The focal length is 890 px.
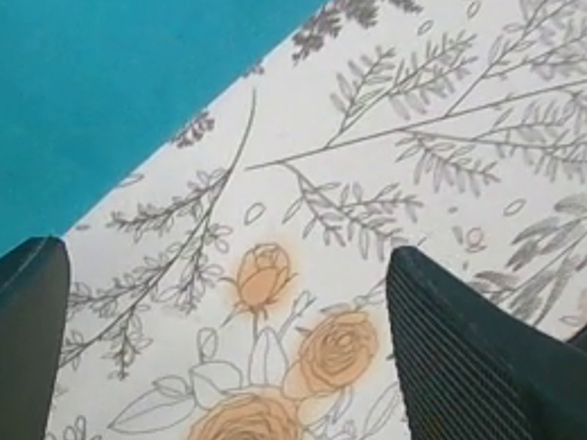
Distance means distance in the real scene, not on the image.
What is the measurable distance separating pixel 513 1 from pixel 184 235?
0.390ft

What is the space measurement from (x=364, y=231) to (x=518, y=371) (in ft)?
0.574

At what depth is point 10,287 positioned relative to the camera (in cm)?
11.7

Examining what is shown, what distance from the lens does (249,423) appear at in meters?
0.273

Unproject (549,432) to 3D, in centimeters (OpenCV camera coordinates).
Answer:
(2.1, 1.7, 7.6)

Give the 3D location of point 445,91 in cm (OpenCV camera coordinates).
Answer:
(4.5, -3.8, 26.3)

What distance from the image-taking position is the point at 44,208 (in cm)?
21.8

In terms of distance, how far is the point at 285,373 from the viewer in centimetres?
27.2

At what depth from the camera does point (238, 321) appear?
25.8 cm

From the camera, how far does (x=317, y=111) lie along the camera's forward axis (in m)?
0.245

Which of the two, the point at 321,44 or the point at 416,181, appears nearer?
the point at 321,44

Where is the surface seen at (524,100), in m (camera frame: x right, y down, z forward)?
(0.071, -0.037, 0.277)

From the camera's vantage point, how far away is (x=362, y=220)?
26.5 cm

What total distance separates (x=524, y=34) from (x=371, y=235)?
0.076 meters

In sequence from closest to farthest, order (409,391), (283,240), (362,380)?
(409,391) < (283,240) < (362,380)

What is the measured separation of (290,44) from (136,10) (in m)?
0.044

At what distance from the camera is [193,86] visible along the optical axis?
0.739ft

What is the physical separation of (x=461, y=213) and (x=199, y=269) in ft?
0.286

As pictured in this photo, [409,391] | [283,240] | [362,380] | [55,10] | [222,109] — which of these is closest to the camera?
[409,391]

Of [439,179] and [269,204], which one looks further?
[439,179]

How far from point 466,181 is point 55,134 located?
0.129 meters

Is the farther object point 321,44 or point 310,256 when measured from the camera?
point 310,256

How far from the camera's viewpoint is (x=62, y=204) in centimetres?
22.0
